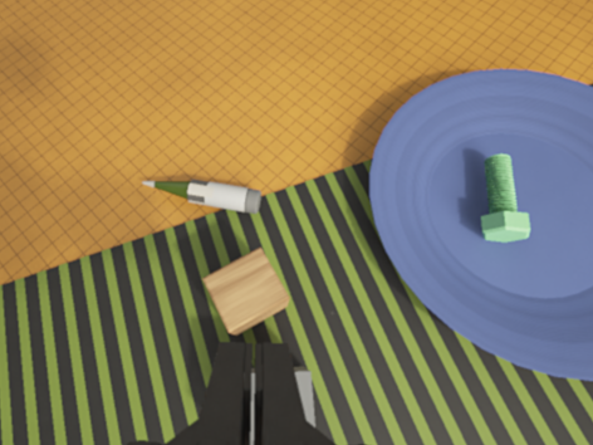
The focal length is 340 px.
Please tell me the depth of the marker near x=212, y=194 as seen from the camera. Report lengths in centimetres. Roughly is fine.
24 cm

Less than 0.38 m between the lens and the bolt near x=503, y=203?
Yes

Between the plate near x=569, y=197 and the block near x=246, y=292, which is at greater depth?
The plate

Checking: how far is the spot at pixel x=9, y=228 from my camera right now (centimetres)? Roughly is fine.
24 cm

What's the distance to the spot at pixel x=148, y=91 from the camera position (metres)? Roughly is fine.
0.29 m

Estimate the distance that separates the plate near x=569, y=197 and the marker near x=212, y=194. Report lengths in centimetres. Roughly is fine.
26 cm

